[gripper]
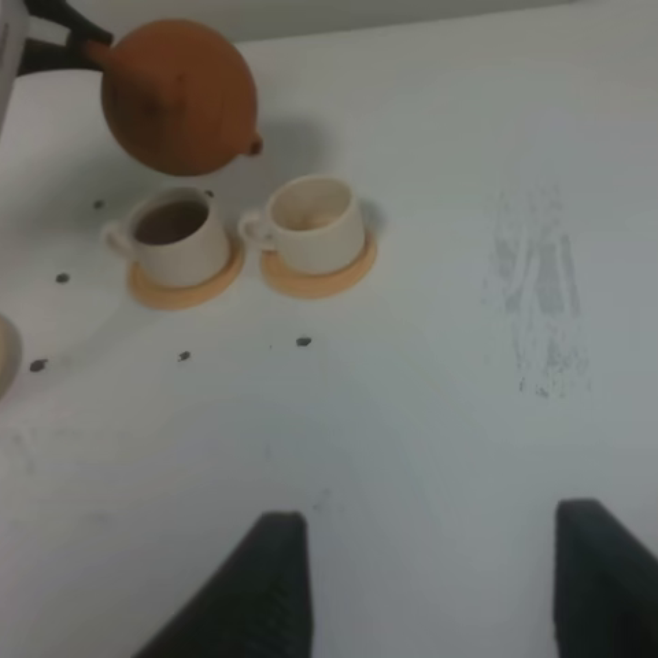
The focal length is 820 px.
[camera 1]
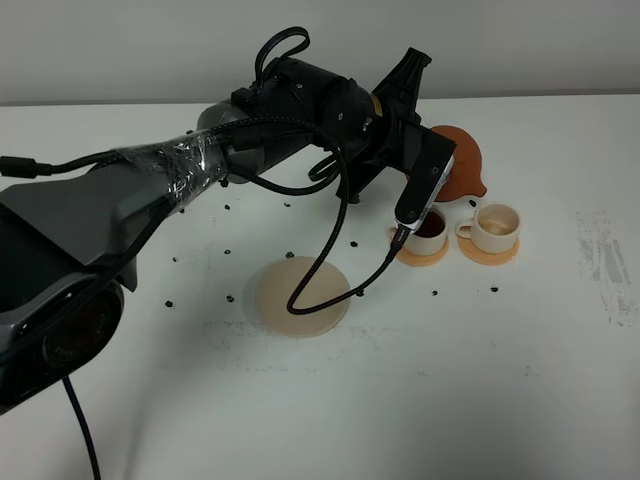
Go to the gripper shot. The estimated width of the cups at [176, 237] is 5.5cm.
